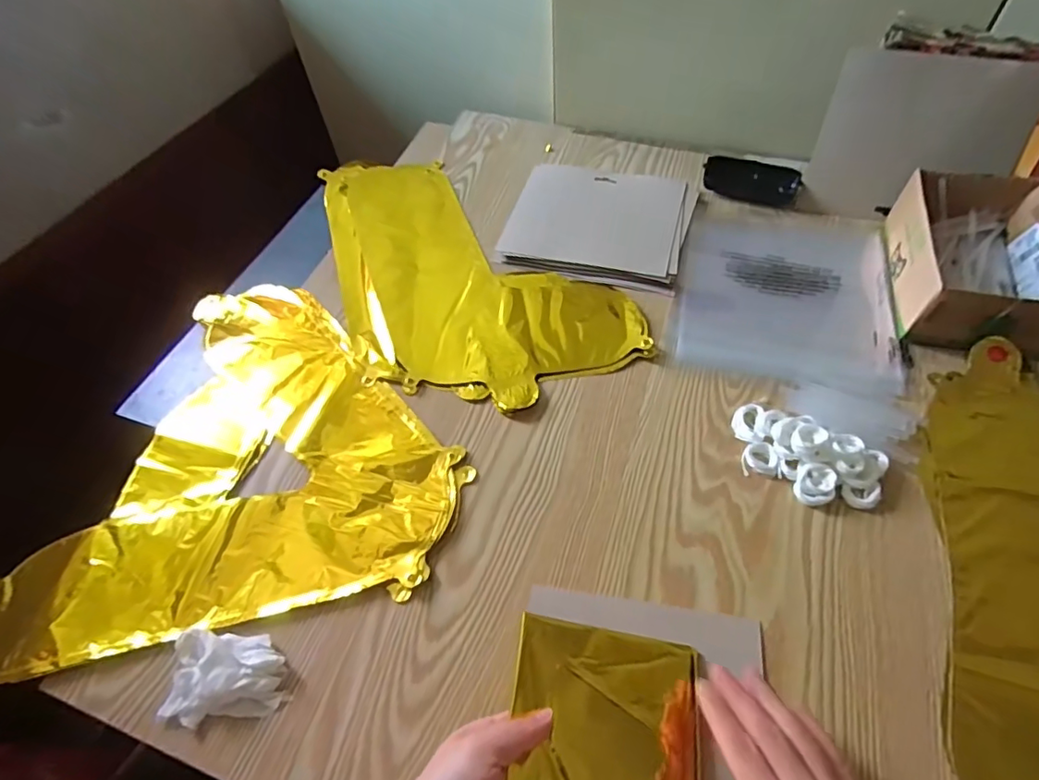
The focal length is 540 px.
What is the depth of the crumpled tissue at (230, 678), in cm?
37.3
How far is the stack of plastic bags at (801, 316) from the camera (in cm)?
57.4
